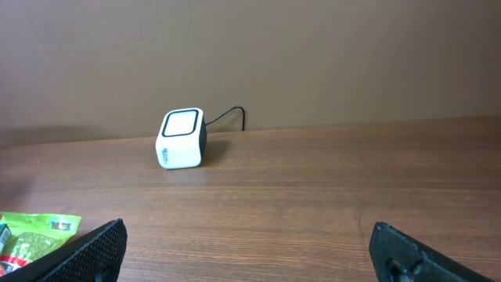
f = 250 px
The left/right displacement of the green snack bag at (42, 231) relative to the tool tip is 30 centimetres to the left.
The lateral shift required before the jaws line up with the white barcode scanner is 13 centimetres to the left.
Along where the gripper points, the separation between its tips and the green snack bag at (42, 231) is 20 centimetres.
Only counting the approach direction, the white barcode scanner is forward of the fingertip plane by 38 centimetres.
